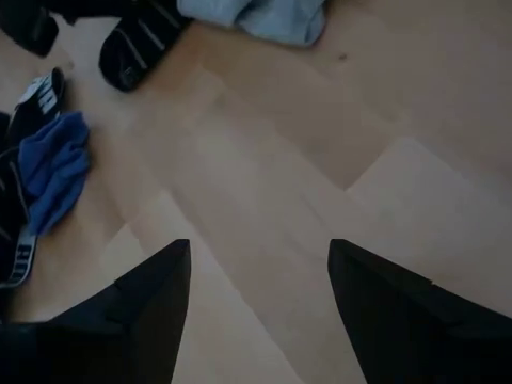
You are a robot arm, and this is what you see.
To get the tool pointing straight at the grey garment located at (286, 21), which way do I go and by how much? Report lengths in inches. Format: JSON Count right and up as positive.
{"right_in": 1.1, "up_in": 3.2}

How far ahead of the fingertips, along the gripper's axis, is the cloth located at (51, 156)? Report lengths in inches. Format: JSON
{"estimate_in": 7.6}

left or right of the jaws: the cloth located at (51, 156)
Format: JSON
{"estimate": "left"}

